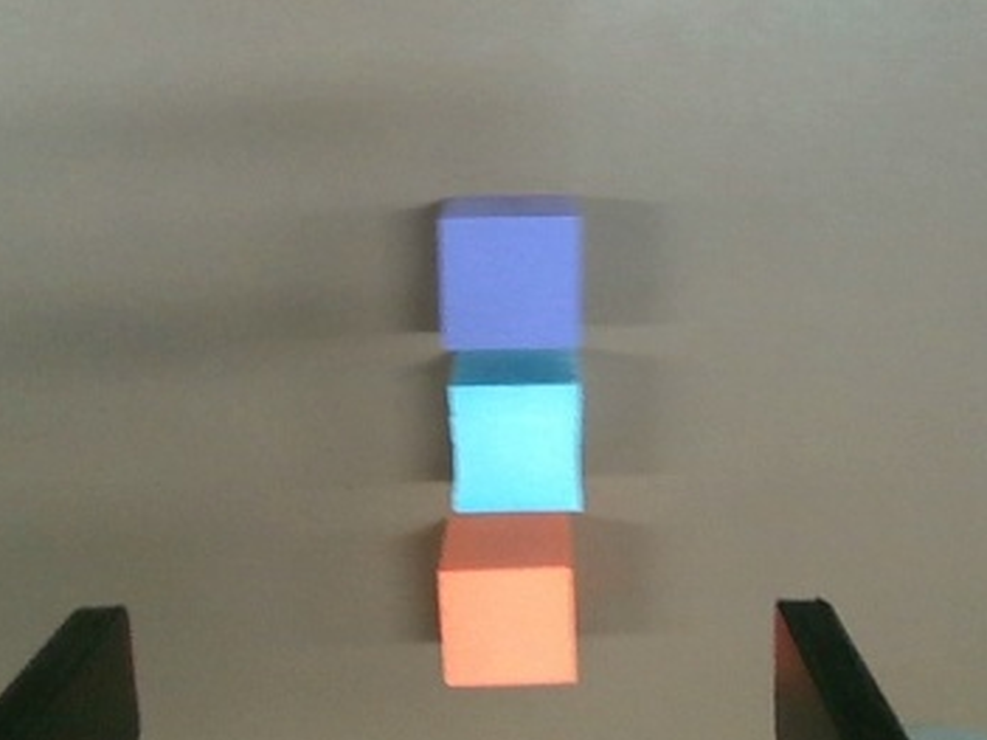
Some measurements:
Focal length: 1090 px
- I'm the arm. In my wrist camera, how far is the purple block @ (x=510, y=249) above or below where I'm pointing?
- up: 13 mm
- Tell me how far into the scene the blue block @ (x=515, y=400) sits, measured from the camera.
- 492 mm
- Give me the depth of the orange block @ (x=504, y=564).
- 509 mm
- How far do I shift left or right to line up with the orange block @ (x=504, y=564)?
- right: 3 mm
- From this vantage point, how far off is the purple block @ (x=510, y=249)?
- 468 mm
